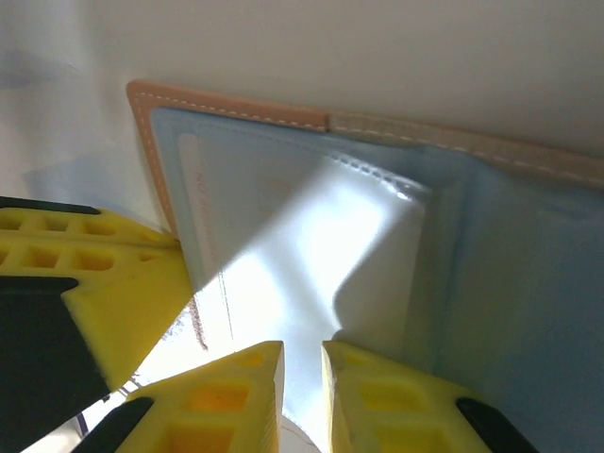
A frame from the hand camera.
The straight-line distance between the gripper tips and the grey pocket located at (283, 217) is 3.8 centimetres.
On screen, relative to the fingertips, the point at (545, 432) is lower.
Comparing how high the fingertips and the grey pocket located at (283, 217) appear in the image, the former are lower.
